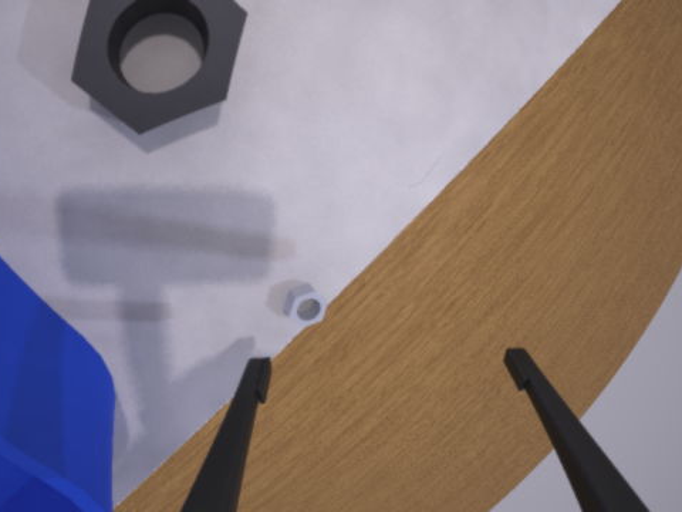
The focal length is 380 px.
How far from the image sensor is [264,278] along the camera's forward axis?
0.126 metres

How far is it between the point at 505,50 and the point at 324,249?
111 millimetres

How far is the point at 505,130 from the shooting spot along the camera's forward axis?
1351mm

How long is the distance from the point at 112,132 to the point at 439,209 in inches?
52.94

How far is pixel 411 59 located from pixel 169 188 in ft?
0.296

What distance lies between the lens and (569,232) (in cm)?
180.0

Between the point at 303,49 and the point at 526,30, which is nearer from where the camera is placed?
the point at 303,49

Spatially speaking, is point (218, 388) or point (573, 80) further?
point (573, 80)

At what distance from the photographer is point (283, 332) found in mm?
138

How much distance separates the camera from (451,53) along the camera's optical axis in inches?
4.81

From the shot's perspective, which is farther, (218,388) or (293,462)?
(293,462)

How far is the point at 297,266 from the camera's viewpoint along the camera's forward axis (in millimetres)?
130

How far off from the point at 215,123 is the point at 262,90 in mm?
17

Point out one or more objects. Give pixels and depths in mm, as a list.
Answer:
- nut (309,313): 136 mm

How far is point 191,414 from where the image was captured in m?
0.134

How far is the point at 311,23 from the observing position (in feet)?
0.328

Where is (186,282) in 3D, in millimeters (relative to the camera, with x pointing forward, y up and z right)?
(115, -8, -50)

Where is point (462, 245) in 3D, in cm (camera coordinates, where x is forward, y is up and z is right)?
(147.4, 4.3, 49.0)
